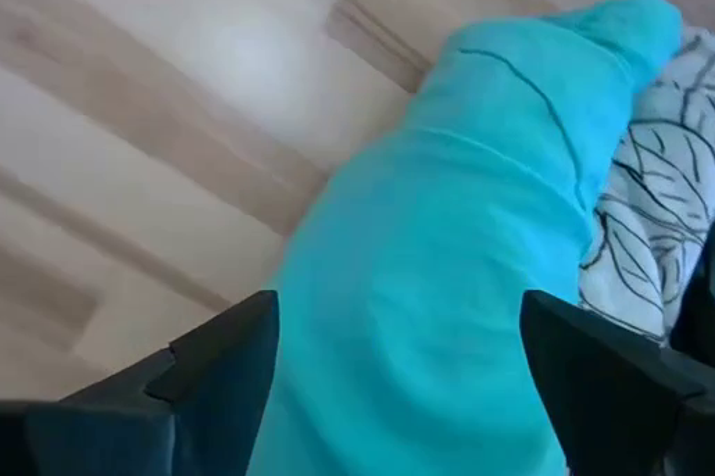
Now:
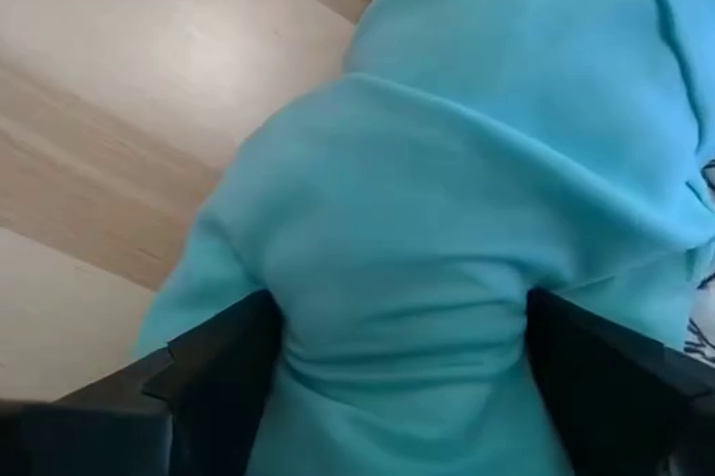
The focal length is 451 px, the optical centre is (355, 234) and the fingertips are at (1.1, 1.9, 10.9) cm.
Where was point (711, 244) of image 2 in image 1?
[591, 243]
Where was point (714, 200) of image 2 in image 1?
[594, 217]
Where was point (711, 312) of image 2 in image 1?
[589, 284]
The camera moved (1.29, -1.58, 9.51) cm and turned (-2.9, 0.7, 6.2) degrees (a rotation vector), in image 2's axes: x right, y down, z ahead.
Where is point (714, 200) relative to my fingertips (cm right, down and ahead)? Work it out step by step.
In image 1: (594, 217)
Lens distortion: small
Without the rotation = (594, 217) rotated by (2.9, -0.7, -6.2) degrees = (584, 169)
Disparity in x = 584 − 714 = -130 px
Pixels from centre = 584 − 355 = 229 px
Depth = (focal length × move right − pixels from centre × move ahead) ÷ disparity = (451 × 1.29 − 229 × 9.51) ÷ (-130) = (581.79 − 2177.79) ÷ (-130) = -1596 ÷ (-130) = 12.3 cm
Right of the camera = (x − centre x) × depth ÷ focal length = (714 − 355) × 12.3 ÷ 451 = 9.8 cm
Down from the camera = (y − centre y) × depth ÷ focal length = (200 − 234) × 12.3 ÷ 451 = -0.9 cm
From the fingertips = (right, down, depth) − fingertips = (9.8, -0.9, 12.3) − (1.1, 1.9, 10.9) = (8.7, -2.8, 1.4) cm
Would closing now pinch that exact spot? no
